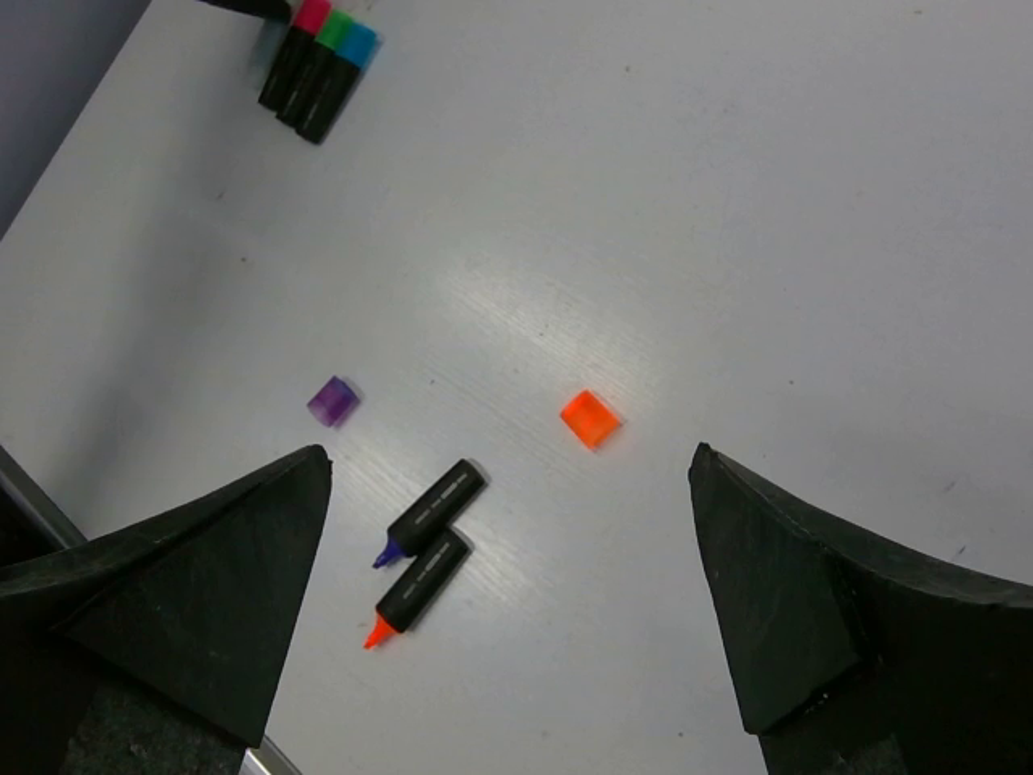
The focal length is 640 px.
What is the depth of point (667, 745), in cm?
37.8
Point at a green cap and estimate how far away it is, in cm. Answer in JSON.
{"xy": [331, 33], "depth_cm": 53.6}
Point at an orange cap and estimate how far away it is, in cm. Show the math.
Position in the image: (586, 412)
Opposite edges: (572, 401), (607, 436)
Size in the image = √((607 − 572)² + (436 − 401)²) = 49 px
Real size ≈ 3.3 cm
Distance = focal length × real size ÷ size in the image = 640 × 3.3 ÷ 49 = 43.1 cm
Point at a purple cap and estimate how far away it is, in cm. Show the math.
Position in the image: (331, 404)
Opposite edges: (318, 420), (347, 388)
Size in the image = √((347 − 318)² + (420 − 388)²) = 43 px
Real size ≈ 3.3 cm
Distance = focal length × real size ÷ size in the image = 640 × 3.3 ÷ 43 = 49.1 cm
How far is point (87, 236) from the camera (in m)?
0.601
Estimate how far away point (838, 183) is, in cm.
40.6
